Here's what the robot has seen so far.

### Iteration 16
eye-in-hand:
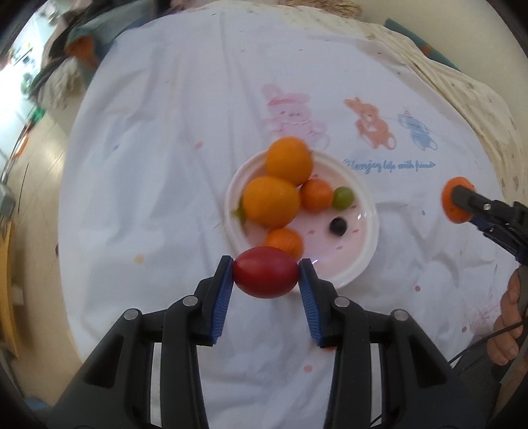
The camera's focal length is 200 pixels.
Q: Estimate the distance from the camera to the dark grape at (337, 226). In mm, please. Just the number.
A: 246

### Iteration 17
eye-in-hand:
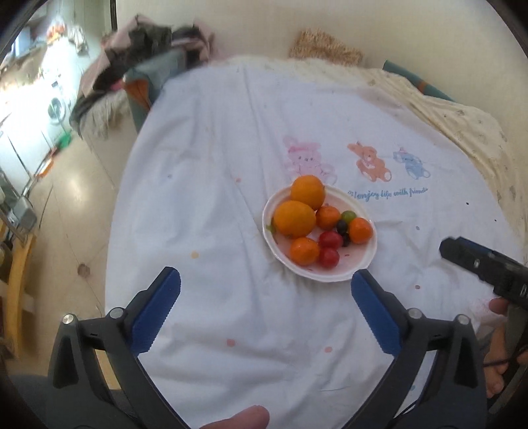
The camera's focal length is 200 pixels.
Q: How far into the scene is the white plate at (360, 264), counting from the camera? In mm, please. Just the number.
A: 282
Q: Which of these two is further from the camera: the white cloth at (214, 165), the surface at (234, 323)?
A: white cloth at (214, 165)
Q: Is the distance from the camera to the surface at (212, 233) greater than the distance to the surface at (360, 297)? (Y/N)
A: Y
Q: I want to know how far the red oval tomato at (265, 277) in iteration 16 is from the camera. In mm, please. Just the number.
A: 107
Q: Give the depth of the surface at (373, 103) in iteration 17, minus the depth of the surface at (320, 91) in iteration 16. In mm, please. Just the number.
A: 337
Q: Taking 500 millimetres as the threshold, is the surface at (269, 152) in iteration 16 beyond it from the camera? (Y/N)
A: N
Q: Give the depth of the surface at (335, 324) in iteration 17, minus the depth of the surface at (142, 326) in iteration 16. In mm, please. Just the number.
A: 175
